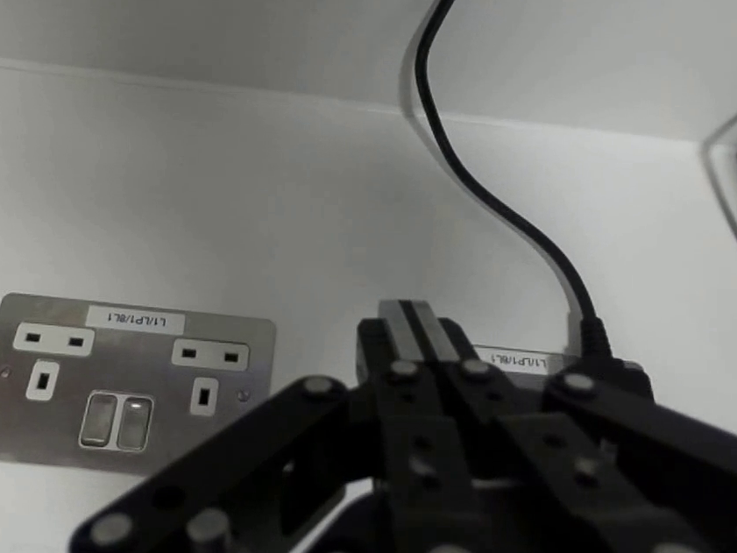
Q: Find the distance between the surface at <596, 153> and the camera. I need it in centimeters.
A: 42.5 cm
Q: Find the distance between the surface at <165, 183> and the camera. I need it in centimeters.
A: 34.9 cm
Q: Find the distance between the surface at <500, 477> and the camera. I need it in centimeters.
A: 10.9 cm
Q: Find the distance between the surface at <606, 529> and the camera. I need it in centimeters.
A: 8.0 cm
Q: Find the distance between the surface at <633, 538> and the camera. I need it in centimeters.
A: 7.9 cm
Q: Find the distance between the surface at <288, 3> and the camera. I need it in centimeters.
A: 33.2 cm
